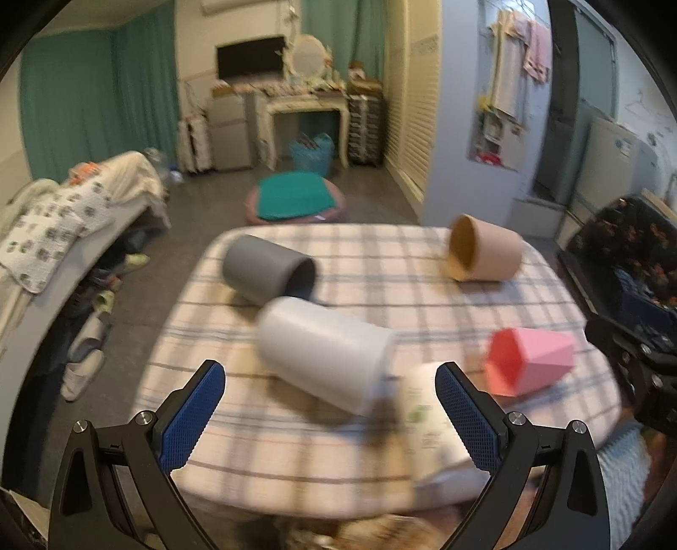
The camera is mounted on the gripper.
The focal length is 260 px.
- more distant: the spot at pixel (290, 394) or the spot at pixel (350, 455): The spot at pixel (290, 394)
- depth to the spot at pixel (472, 126): 100 centimeters
- the spot at pixel (442, 225) z-depth: 143 centimeters
- closest between the spot at pixel (461, 430) and the spot at pixel (391, 257): The spot at pixel (461, 430)
- the spot at pixel (138, 180)–the spot at pixel (290, 394) distance: 156 centimeters
- the spot at pixel (138, 180) depth (from camera): 110 centimeters
